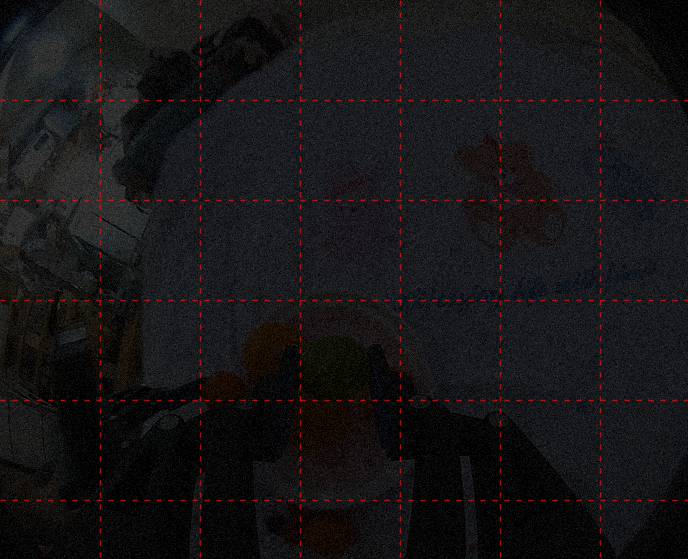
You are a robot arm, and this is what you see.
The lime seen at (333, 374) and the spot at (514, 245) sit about 7.3 in from each other.
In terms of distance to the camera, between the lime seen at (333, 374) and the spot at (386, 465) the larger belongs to the spot at (386, 465).
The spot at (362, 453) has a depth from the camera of 7.3 in.
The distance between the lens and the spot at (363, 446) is 7.4 in.
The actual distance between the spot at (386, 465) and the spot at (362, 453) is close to 1.1 in.
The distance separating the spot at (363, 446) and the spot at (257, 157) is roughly 16.6 in.
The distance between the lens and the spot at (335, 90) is 14.5 in.
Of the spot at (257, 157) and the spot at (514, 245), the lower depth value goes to the spot at (514, 245).
